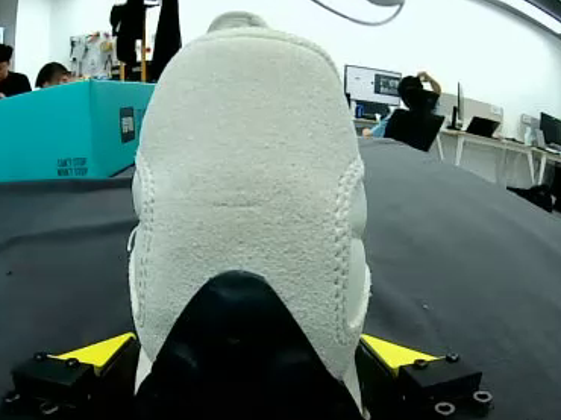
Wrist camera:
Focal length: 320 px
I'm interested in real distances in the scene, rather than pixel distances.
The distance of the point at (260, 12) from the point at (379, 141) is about 260.3 centimetres.
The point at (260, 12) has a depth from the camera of 276.5 centimetres.
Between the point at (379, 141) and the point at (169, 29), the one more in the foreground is the point at (379, 141).
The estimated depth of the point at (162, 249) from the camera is 6.7 centimetres.
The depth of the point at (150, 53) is 240.0 centimetres.
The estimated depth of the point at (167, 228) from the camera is 6.7 centimetres.
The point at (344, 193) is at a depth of 7.1 centimetres.
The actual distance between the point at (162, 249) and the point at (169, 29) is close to 251.9 centimetres.
